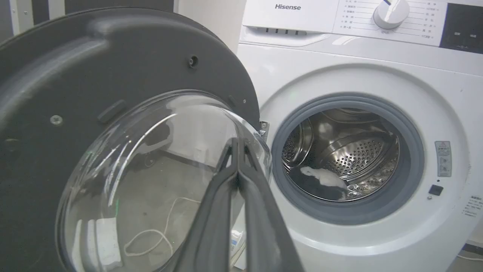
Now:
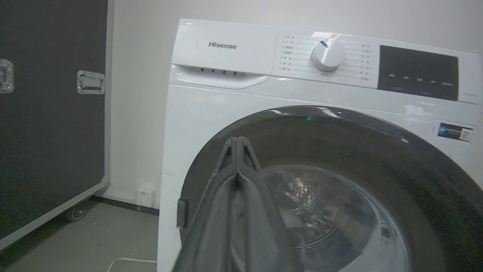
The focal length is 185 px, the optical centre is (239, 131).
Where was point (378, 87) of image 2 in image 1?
[440, 45]
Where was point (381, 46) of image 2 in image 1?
[448, 4]
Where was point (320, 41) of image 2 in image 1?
[383, 0]
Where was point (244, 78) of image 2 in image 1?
[305, 36]
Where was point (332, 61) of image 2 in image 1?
[394, 18]
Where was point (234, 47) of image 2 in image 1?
[299, 7]
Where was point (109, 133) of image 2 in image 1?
hidden
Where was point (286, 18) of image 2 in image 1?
out of view
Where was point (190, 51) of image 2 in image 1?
[258, 14]
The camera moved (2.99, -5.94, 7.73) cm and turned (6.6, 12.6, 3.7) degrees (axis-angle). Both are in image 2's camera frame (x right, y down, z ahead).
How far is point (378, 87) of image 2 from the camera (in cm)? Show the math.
In image 1: (440, 45)
Lens distortion: too large to triangulate
Estimated depth: about 33.5 cm
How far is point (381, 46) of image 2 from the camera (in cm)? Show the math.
In image 1: (448, 4)
Lens distortion: too large to triangulate
Estimated depth: about 33.8 cm
